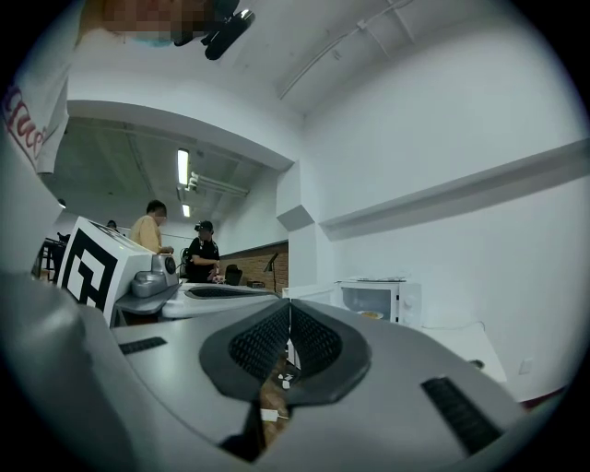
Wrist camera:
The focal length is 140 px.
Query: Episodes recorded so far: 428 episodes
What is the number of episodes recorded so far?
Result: 428 episodes
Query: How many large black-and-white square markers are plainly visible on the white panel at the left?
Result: There is one large black-and-white marker on the panel.
Query: how far between the microwave located at <376, 300> and the spot at <353, 157>
(in metres)
Result: Around 1.12 m.
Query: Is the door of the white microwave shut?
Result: No, the microwave door is open.
Query: How much farther than the spot at <382, 262> is the spot at <315, 135> from the camera in metres?
Result: Around 0.57 m.
Query: Depth estimate for the microwave located at <376, 300>, please. (in metres)
Result: Around 0.80 m.
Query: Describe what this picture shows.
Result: A fisheye view over a grey gripper shows a white-walled room with an open microwave, a panel bearing a black-and-white marker, and people standing in the background.
